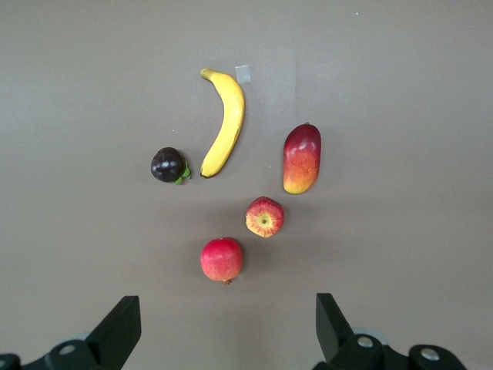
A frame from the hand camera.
Centering the tool tip on the apple seen at [264, 212] calls for a sideways translation of 0.037 m right.
The alignment correction needed for the mango-like fruit in the gripper frame is 0.100 m right and 0.111 m up.
The three-part move needed to put the fingertips on the banana is 0.025 m left, 0.201 m up and 0.364 m forward.
The forward distance from the fingertips along the gripper's pointing direction to the mango-like fruit is 0.336 m.
